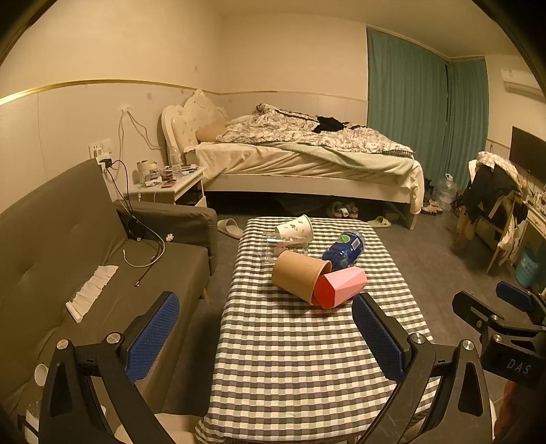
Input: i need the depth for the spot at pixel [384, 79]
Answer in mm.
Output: 2057 mm
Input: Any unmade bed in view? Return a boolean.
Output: True
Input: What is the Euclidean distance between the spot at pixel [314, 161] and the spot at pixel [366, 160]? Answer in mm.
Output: 384 mm
